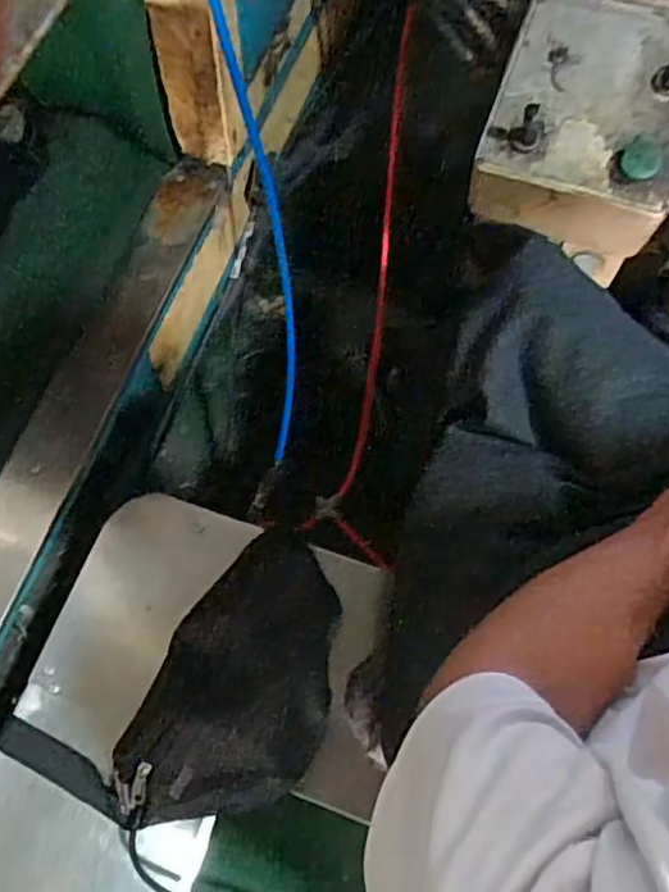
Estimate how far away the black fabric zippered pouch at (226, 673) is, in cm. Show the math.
Opposite edges: (298, 531), (146, 824)
Physical size ≈ 29.7 cm
Size in pixels = √((298 − 146)² + (824 − 531)²) = 330 px
Focal length ≈ 720 px
Distance from the camera = focal length × physical size ÷ size in pixels = 720 × 29.7 ÷ 330 = 64.8 cm
